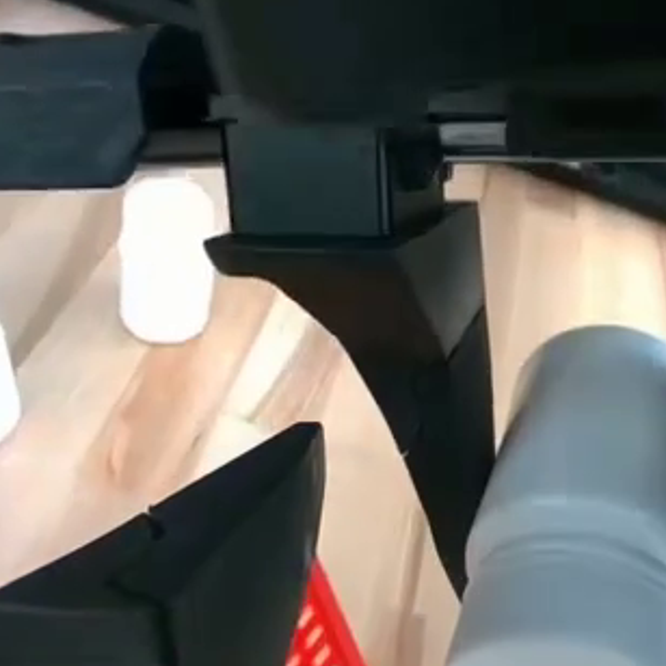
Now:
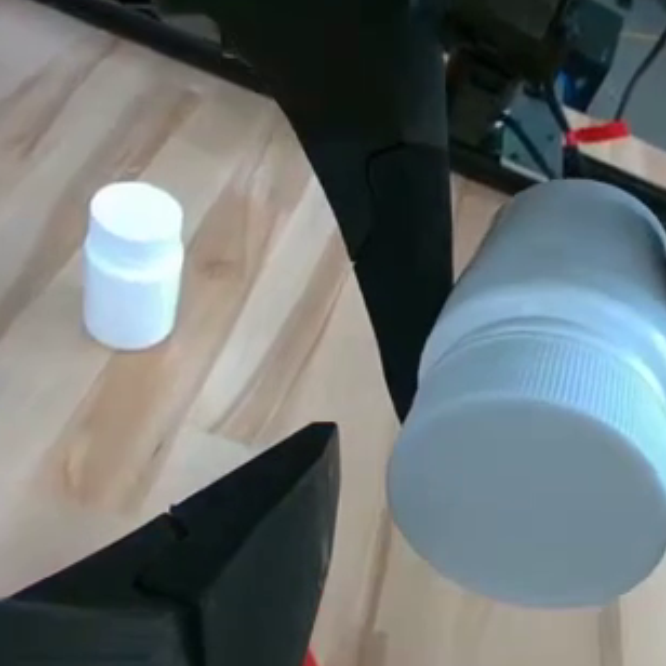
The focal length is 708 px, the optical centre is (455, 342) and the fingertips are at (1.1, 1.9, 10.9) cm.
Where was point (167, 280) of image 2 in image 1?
[201, 275]
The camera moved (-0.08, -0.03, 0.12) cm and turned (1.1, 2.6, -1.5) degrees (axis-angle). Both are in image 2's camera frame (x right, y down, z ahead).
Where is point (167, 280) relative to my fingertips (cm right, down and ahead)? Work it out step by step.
Match in image 1: (201, 275)
Lens distortion: small
Corrected for the turn = (201, 275) rotated by (-1.1, -2.6, 1.5) degrees = (166, 280)
Parallax in x = 166 - 167 = -1 px, too small to triangulate
Depth ≈ 30.9 cm
Right of the camera = (x - centre x) · depth / focal length = (167 - 455) · 30.9 / 708 = -12.6 cm
Down from the camera = (y - centre y) · depth / focal length = (280 - 342) · 30.9 / 708 = -2.7 cm
From the fingertips = (right, down, depth) - fingertips = (-12.6, -2.7, 30.9) - (1.1, 1.9, 10.9) = (-13.7, -4.6, 20.0) cm
Between the fingers? no
